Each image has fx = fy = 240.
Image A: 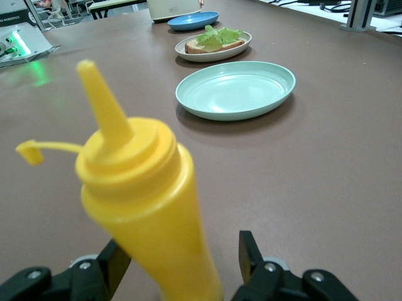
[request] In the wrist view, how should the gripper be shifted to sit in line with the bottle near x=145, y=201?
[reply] 0.010 m to the left; 0.052 m up.
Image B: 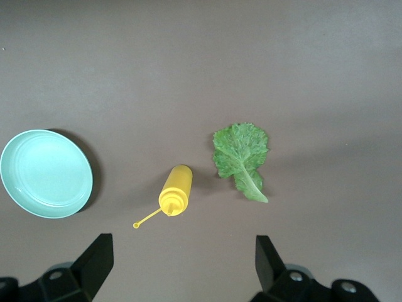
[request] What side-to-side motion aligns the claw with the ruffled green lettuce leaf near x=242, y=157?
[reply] 0.093 m to the right.
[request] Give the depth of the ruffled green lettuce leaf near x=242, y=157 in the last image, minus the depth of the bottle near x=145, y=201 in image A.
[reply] 0.406 m.
